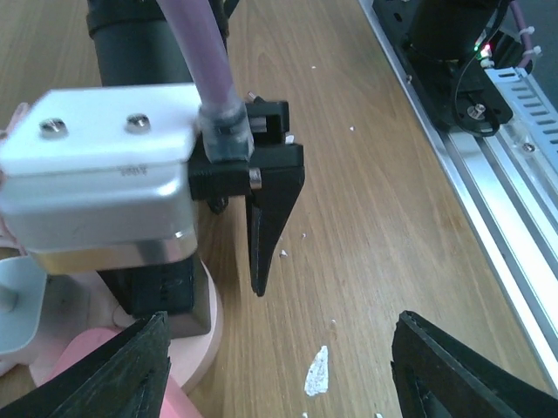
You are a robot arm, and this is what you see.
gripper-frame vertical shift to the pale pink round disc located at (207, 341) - Down 2.8 inches.
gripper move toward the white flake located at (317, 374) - Right 0.9 inches / down 3.9 inches / forward 2.7 inches.
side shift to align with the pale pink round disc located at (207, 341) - Left 1.5 inches.
